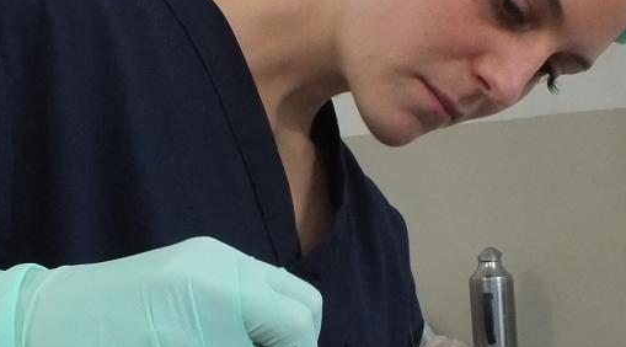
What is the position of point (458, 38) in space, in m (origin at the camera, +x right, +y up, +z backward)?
(0.12, 0.11, -0.89)

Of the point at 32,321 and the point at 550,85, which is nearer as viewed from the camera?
the point at 32,321

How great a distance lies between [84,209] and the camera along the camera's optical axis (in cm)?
79

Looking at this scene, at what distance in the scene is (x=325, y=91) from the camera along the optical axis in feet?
3.15

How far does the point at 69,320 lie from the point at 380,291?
412 mm

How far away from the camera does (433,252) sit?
10.00ft

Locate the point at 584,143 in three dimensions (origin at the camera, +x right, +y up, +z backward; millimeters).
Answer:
(672, 74, -2753)

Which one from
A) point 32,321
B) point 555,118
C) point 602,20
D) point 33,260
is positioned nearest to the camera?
point 32,321

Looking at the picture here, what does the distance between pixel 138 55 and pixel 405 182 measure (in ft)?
7.55

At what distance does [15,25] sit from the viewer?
0.78 meters

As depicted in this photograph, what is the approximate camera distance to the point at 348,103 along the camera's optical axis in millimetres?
3292

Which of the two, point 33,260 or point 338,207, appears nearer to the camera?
point 33,260

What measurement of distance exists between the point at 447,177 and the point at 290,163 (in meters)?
2.07

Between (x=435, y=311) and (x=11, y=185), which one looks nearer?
(x=11, y=185)

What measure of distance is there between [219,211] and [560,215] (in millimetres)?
2056

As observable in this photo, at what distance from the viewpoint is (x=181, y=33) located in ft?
2.84

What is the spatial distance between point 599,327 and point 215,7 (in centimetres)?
206

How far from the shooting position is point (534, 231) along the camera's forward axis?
2.84 m

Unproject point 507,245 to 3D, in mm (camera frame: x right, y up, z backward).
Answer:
(506, -187, -2888)

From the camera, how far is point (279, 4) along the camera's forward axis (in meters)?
0.92

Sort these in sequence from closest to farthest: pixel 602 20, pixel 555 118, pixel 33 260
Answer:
1. pixel 33 260
2. pixel 602 20
3. pixel 555 118

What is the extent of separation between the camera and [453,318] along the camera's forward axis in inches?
119

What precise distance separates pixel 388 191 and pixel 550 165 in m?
0.52
